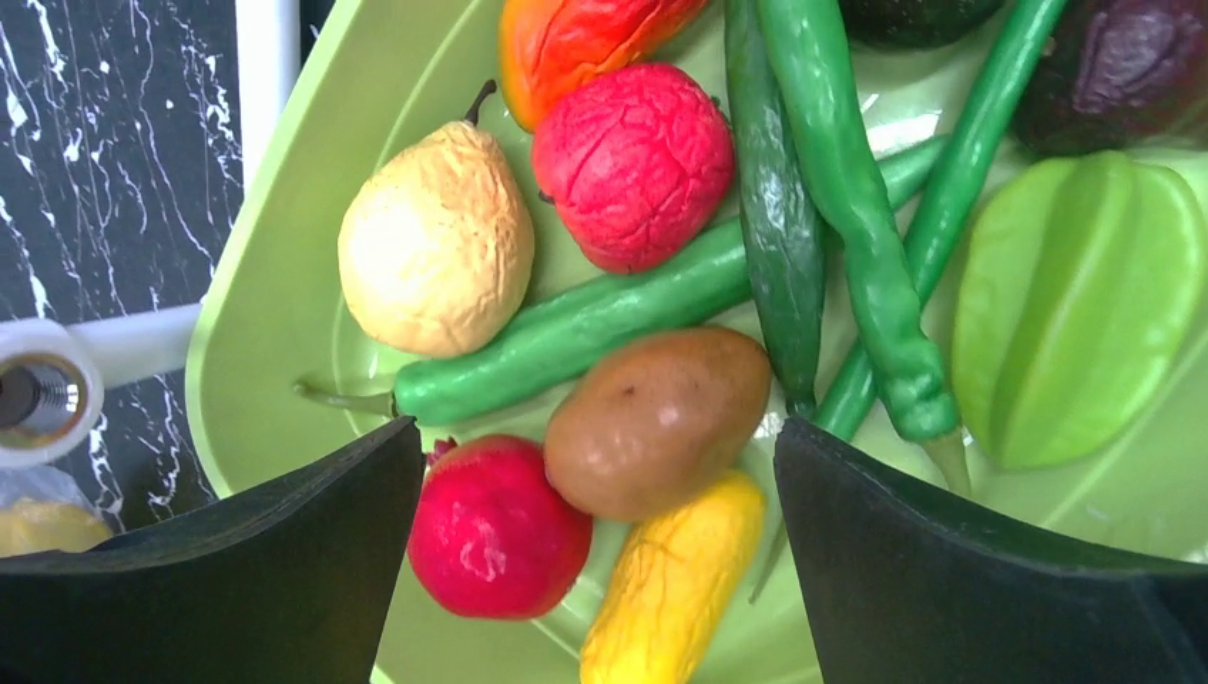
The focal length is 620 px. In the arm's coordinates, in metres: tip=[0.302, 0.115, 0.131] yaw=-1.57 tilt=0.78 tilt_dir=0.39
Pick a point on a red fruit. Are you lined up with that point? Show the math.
Red fruit: at (631, 138)
Going straight down, the gripper lands at: (655, 380)
Gap right in the image ≈ -0.007 m
Gap up in the image ≈ 0.075 m
Image right, in the arm's axes = (cos(yaw), sin(yaw)) = (cos(-1.57), sin(-1.57)) = (0.001, -1.000)
Image up, in the arm's axes = (-sin(yaw), cos(yaw)) = (1.000, 0.001)
Move = gap right × image right + gap up × image up = -0.007 × (0.001, -1.000) + 0.075 × (1.000, 0.001) = (0.075, 0.007) m
New position = tip + move = (0.302, 0.115) + (0.075, 0.007) = (0.377, 0.122) m
Distance to move = √(0.075² + 0.007²) = 0.075 m
Lined up (within 0.02 m)? 0.075 ≥ 0.02, so no
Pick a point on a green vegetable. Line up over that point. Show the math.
Green vegetable: at (778, 213)
Going straight down, the gripper lands at: (655, 380)
Gap right in the image ≈ 0.035 m
Gap up in the image ≈ 0.053 m
Image right, in the arm's axes = (cos(yaw), sin(yaw)) = (cos(-1.57), sin(-1.57)) = (0.001, -1.000)
Image up, in the arm's axes = (-sin(yaw), cos(yaw)) = (1.000, 0.001)
Move = gap right × image right + gap up × image up = 0.035 × (0.001, -1.000) + 0.053 × (1.000, 0.001) = (0.053, -0.035) m
New position = tip + move = (0.302, 0.115) + (0.053, -0.035) = (0.355, 0.080) m
Distance to move = √(0.053² + (-0.035)²) = 0.064 m
Lined up already (within 0.02 m)? 0.064 ≥ 0.02, so no
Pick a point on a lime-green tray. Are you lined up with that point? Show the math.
Lime-green tray: at (401, 64)
Going straight down, the gripper lands at: (655, 380)
Gap right in the image ≈ -0.094 m
Gap up in the image ≈ 0.106 m
Image right, in the arm's axes = (cos(yaw), sin(yaw)) = (cos(-1.57), sin(-1.57)) = (0.001, -1.000)
Image up, in the arm's axes = (-sin(yaw), cos(yaw)) = (1.000, 0.001)
Move = gap right × image right + gap up × image up = -0.094 × (0.001, -1.000) + 0.106 × (1.000, 0.001) = (0.106, 0.094) m
New position = tip + move = (0.302, 0.115) + (0.106, 0.094) = (0.408, 0.209) m
Distance to move = √(0.106² + 0.094²) = 0.142 m
Lined up (within 0.02 m)? 0.142 ≥ 0.02, so no
